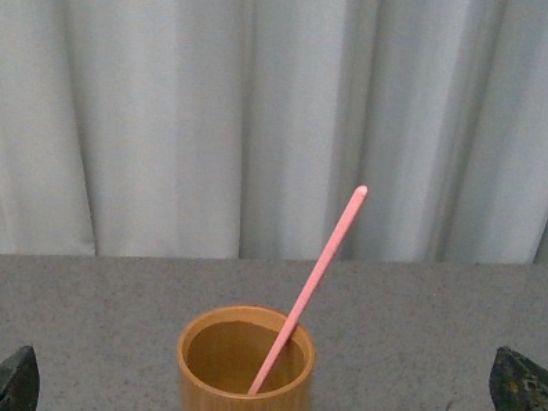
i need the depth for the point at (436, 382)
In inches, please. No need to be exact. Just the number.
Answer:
19
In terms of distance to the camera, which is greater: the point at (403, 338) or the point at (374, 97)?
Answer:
point at (374, 97)
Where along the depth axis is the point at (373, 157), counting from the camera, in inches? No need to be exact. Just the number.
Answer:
26
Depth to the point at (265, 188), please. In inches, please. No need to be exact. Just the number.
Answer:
26
